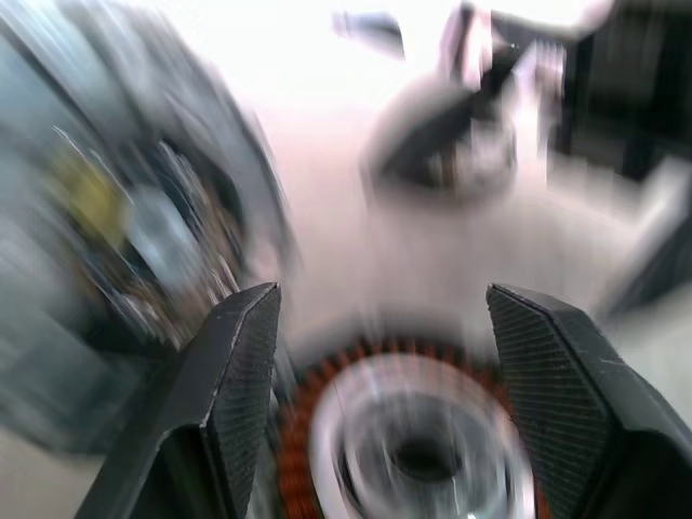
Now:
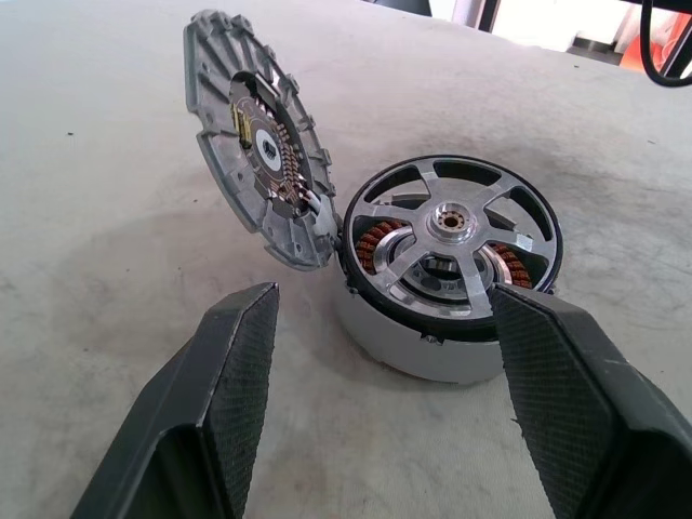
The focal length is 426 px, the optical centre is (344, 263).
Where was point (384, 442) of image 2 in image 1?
out of view
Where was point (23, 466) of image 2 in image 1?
out of view
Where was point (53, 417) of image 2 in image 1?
out of view
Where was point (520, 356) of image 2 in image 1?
on the gripper
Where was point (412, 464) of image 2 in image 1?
out of view
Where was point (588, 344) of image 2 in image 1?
on the gripper
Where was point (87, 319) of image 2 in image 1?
out of view
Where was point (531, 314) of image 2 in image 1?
on the gripper
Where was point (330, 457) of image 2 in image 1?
out of view
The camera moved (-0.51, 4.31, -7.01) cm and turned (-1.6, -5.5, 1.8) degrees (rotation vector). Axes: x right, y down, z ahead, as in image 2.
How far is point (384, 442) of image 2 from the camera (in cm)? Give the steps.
Same point in image 1: out of view, so can't triangulate
Estimated depth ≈ 13.4 cm
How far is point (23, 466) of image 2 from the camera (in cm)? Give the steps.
Same point in image 1: out of view, so can't triangulate
Estimated depth ≈ 12.0 cm
